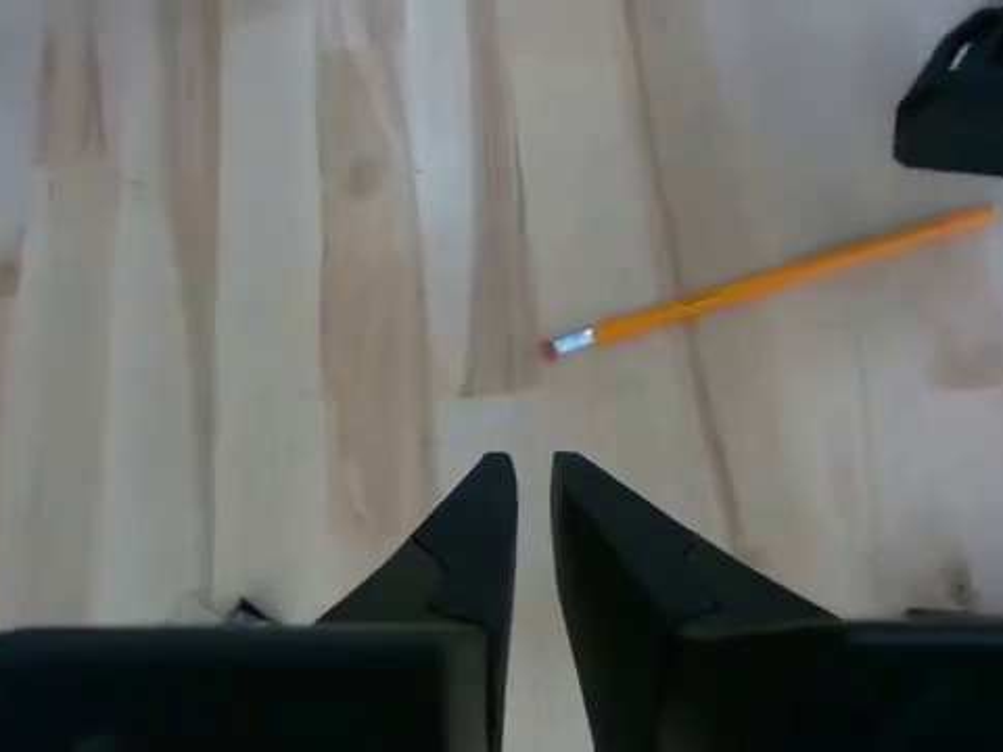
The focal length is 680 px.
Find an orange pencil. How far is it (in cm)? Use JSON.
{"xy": [776, 276], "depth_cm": 26.0}
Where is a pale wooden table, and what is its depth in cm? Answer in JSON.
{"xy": [193, 251], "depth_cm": 29.0}
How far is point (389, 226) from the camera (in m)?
0.285
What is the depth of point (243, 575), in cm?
25.5
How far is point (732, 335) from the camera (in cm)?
25.7
